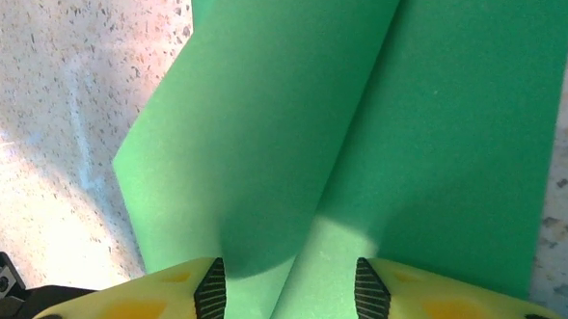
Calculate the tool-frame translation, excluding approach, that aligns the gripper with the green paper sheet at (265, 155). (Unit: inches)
You'd go 0.3 inches to the left and 0.9 inches up.
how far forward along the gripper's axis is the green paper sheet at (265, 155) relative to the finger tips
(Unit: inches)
It's 0.8 inches.
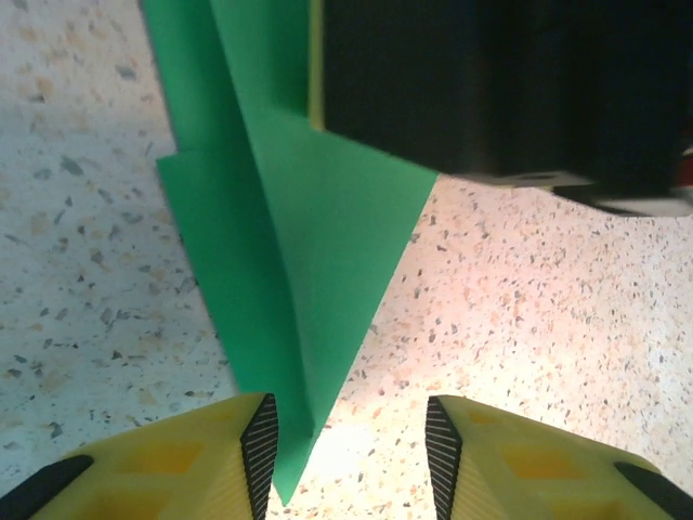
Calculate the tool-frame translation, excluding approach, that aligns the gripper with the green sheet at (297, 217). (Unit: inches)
You'd go 0.6 inches to the left and 1.2 inches up.
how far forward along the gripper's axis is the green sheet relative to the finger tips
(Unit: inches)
It's 1.7 inches.
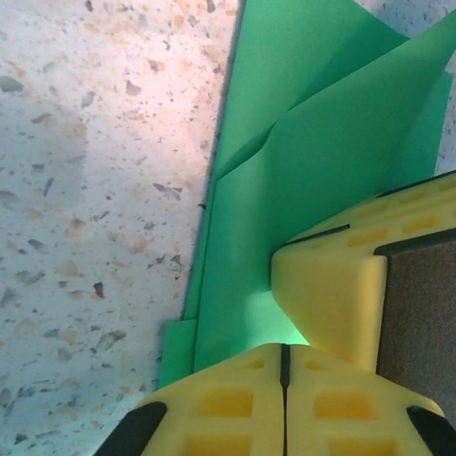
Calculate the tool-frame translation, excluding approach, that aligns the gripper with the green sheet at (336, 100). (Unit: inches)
You'd go 0.5 inches to the right and 2.3 inches up.
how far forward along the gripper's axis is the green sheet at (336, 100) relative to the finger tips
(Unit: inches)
It's 1.7 inches.
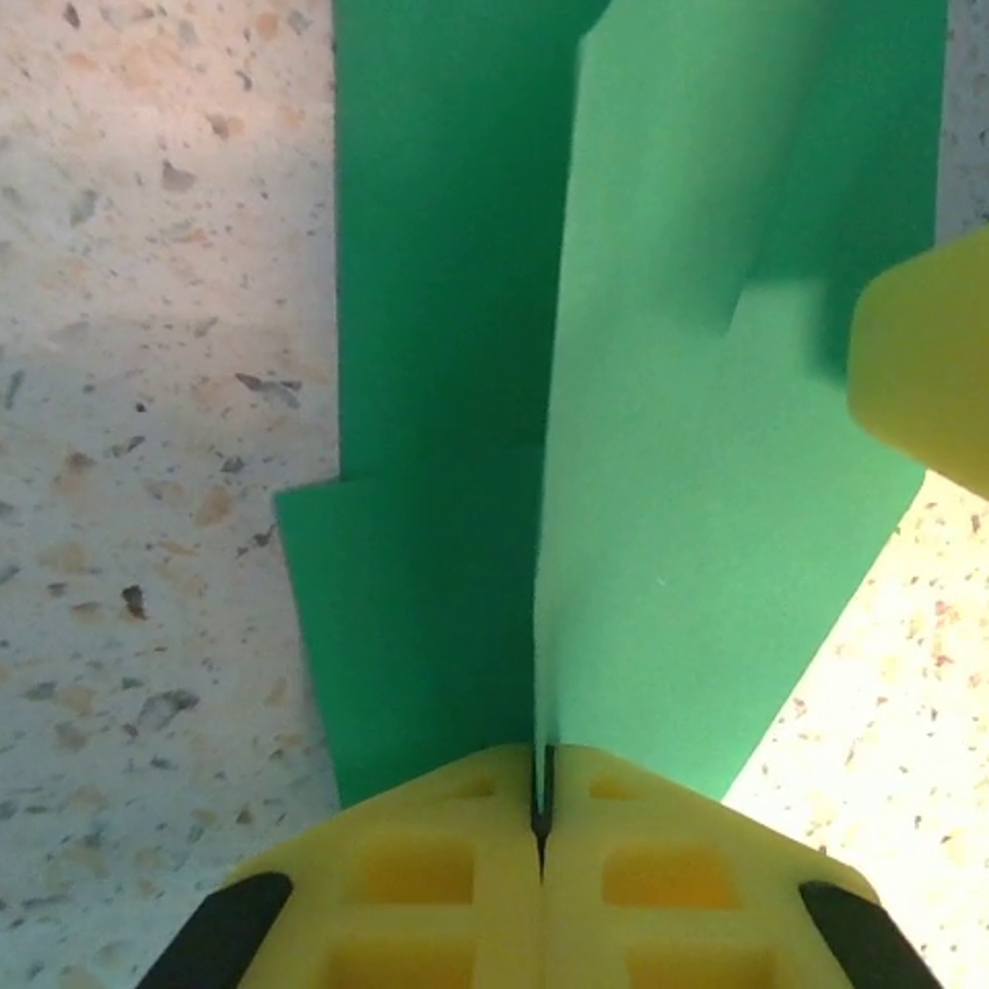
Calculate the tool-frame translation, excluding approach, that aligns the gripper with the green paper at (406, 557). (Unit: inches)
You'd go 0.6 inches to the left and 0.9 inches up.
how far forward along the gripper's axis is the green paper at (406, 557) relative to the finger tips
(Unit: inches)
It's 0.5 inches.
